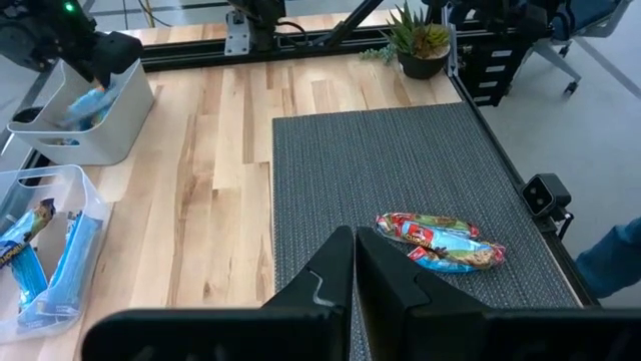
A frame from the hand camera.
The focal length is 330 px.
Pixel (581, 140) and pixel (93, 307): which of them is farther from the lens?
pixel (581, 140)

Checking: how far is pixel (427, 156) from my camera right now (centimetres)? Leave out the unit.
52.0

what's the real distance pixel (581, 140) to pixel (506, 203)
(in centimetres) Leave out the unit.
161.1

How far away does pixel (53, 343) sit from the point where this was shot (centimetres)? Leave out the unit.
36.4

